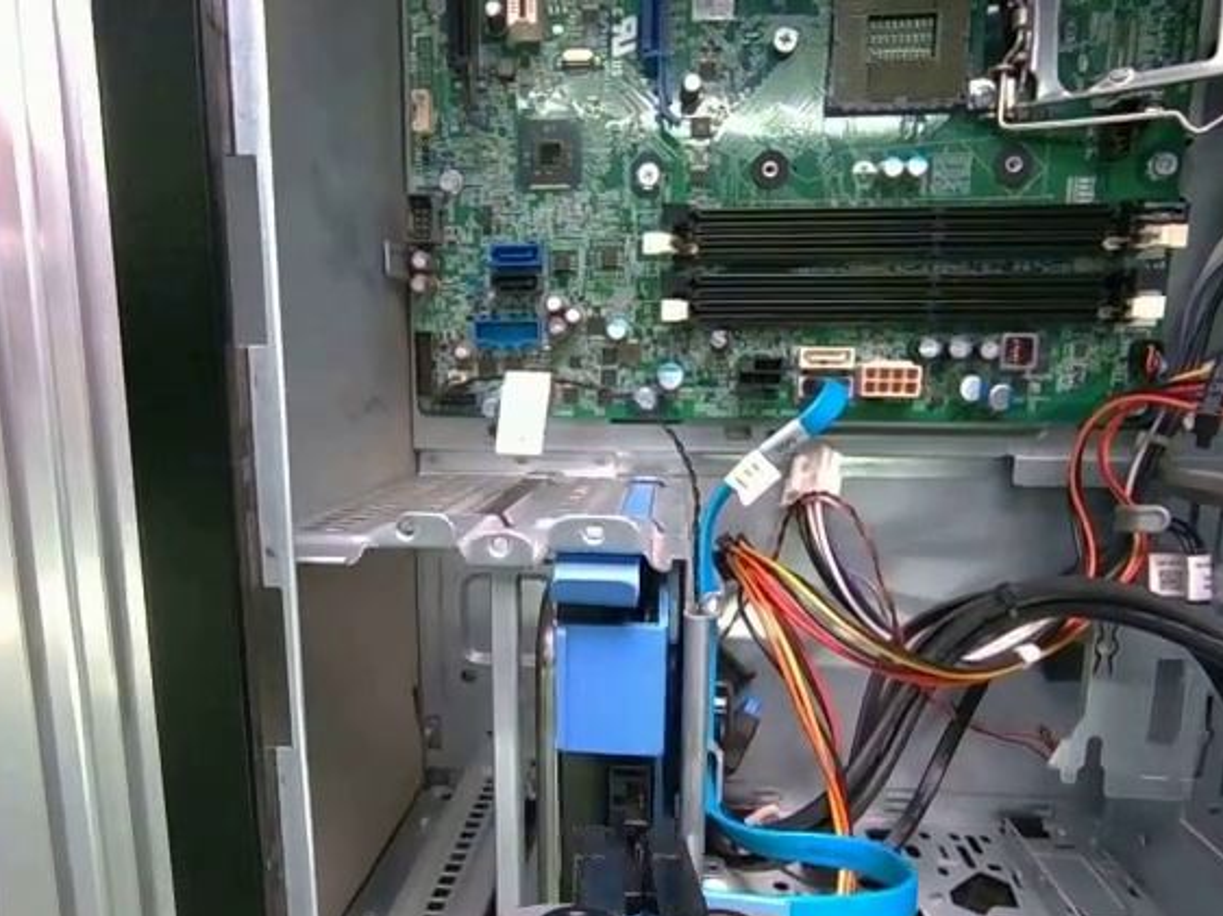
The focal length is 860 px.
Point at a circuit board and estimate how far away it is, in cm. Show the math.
Pixel: (566, 135)
Edges: (412, 212), (1141, 212)
Apparent size = 1141 − 412 = 729 px
Physical size ≈ 22.9 cm
Distance from the camera = focal length × physical size / apparent size = 860 × 22.9 / 729 = 27.0 cm
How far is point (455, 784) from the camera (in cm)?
33.7
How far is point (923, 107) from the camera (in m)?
0.271
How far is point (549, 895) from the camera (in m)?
0.185
